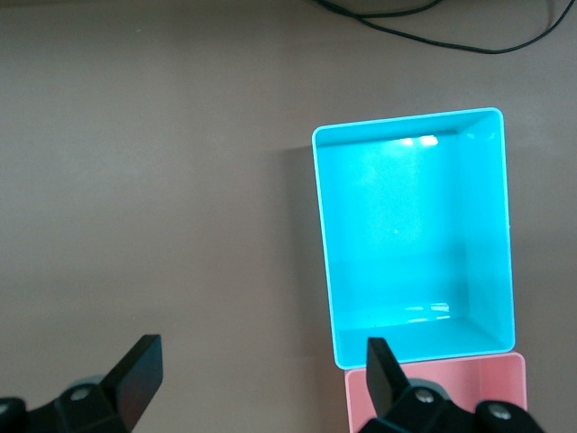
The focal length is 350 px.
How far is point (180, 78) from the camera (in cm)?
52.9
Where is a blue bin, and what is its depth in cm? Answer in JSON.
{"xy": [411, 188], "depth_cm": 53.4}
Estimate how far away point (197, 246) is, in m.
0.55
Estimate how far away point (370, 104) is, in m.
0.53
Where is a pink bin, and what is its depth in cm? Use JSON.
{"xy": [473, 379], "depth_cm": 55.8}
